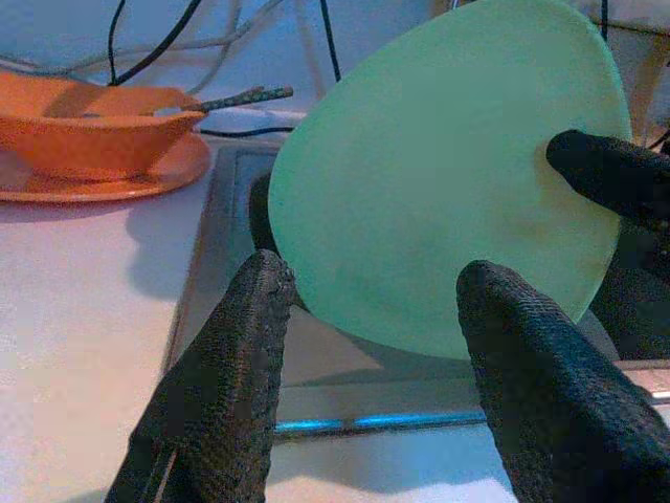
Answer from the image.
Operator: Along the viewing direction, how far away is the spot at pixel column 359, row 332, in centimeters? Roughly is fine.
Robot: 21 cm
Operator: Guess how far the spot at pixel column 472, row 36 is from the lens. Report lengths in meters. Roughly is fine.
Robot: 0.23 m
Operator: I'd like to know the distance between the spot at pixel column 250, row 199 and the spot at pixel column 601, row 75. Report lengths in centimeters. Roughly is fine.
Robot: 25 cm
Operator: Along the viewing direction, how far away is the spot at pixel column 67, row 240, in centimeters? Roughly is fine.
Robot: 25 cm
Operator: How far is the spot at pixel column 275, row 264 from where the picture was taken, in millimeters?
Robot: 98 mm
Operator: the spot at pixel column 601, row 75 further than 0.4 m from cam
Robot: No
